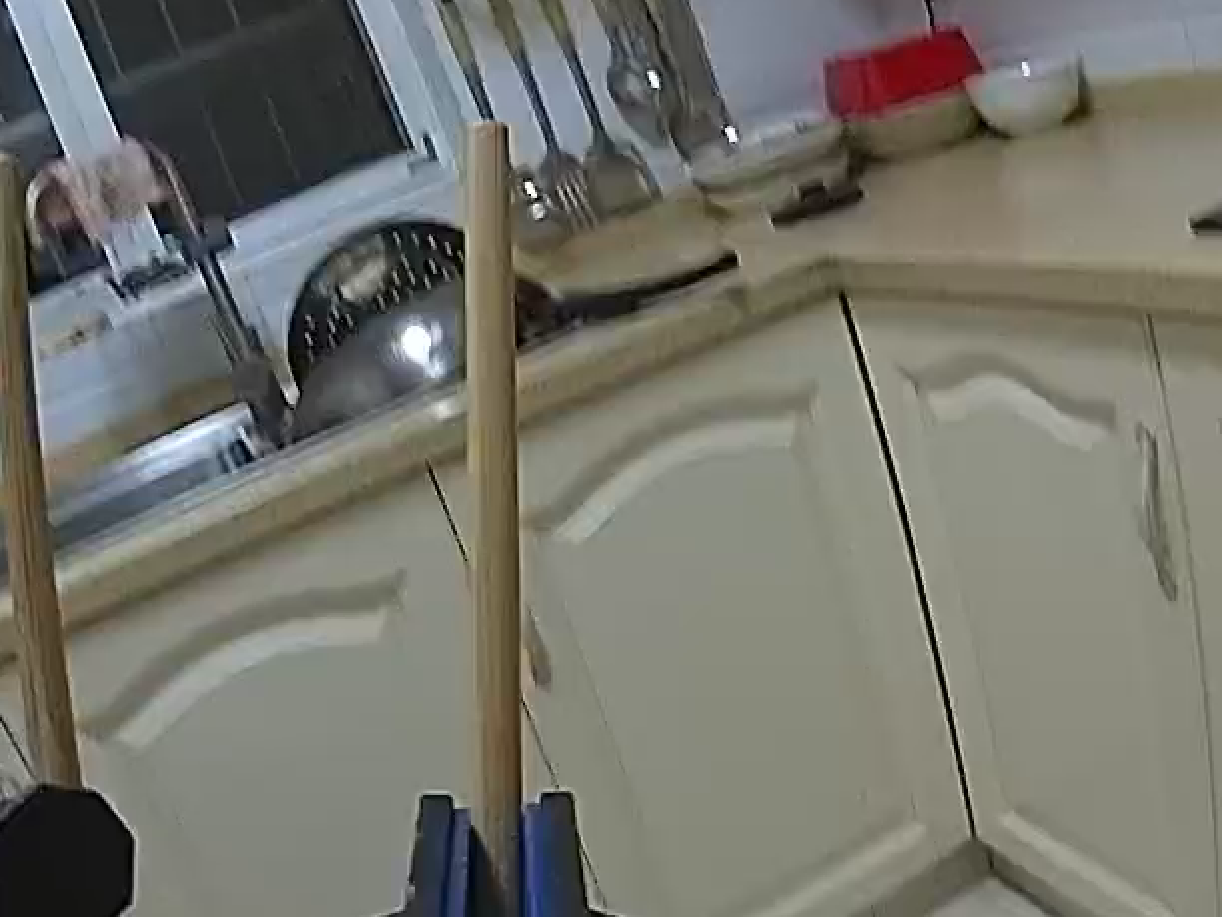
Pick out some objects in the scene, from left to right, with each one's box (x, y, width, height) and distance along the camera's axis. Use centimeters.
- white bowl: [689, 114, 156, 100]; 149.9 cm
- red box: [823, 26, 161, 94]; 151.3 cm
- white bowl: [849, 86, 129, 76]; 147.6 cm
- white bowl: [968, 58, 118, 80]; 138.9 cm

